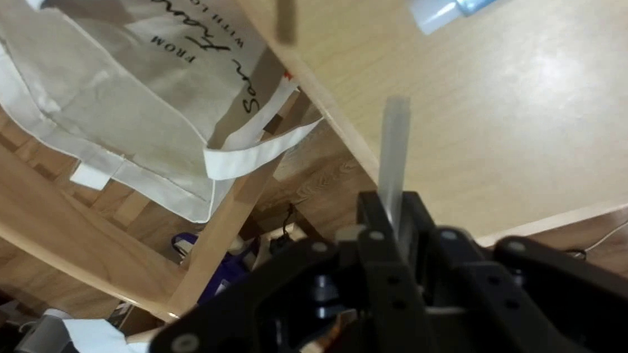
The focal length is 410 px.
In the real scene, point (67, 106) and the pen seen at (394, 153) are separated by 44.6 centimetres, point to point.
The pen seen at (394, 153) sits 15.0 centimetres from the camera.
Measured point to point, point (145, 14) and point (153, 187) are 17.2 centimetres apart.
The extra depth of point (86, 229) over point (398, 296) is 34.8 centimetres.
